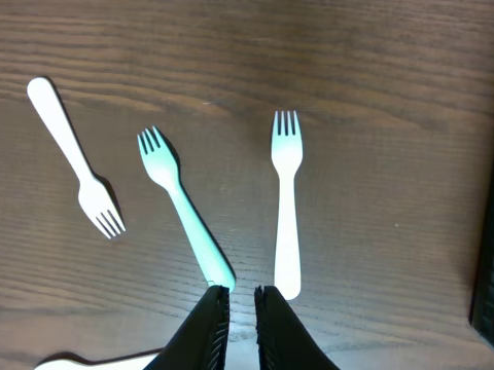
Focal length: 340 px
Operator: Swinging the camera to the left, is the white handle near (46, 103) lost from view later or earlier than the middle of the current shot?
1: later 2: earlier
Robot: 1
Operator: Would it be wrong to say the white handle is in the right half of the picture?
1: yes 2: no
Robot: 1
